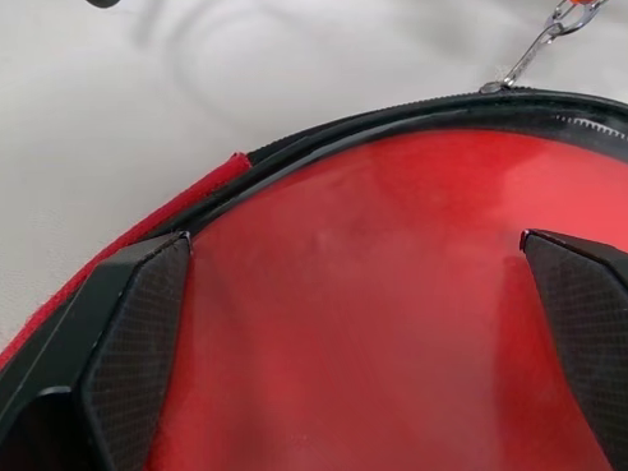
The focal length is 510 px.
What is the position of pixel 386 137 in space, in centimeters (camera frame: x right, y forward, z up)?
(1.8, 12.4, 2.4)

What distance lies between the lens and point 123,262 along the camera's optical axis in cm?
7.6

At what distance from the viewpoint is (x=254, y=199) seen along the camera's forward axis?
111 mm

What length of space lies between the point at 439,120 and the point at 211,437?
8.9 centimetres

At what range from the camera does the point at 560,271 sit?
0.089 metres

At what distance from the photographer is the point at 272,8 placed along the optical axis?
0.179 meters

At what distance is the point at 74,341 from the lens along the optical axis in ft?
0.205

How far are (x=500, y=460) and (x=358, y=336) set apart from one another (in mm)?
31

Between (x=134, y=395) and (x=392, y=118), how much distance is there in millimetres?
85

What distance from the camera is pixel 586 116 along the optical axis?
13.3cm

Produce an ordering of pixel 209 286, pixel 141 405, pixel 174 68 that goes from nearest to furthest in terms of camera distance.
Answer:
pixel 141 405, pixel 209 286, pixel 174 68

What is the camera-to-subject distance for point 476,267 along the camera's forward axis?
0.354 ft

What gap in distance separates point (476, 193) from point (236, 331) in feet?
0.207

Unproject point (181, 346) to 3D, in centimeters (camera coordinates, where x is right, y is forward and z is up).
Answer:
(-2.5, 9.5, -2.1)

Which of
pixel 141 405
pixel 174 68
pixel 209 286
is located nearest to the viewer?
pixel 141 405

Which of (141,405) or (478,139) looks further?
(478,139)

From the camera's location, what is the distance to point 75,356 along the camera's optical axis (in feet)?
0.199

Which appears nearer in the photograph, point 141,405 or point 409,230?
point 141,405

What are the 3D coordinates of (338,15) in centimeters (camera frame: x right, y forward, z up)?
(0.9, 18.0, 8.0)

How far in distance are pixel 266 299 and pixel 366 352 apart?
0.072 feet

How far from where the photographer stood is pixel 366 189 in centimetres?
11.4

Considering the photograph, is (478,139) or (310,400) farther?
(478,139)

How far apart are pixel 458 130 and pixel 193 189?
0.067 m
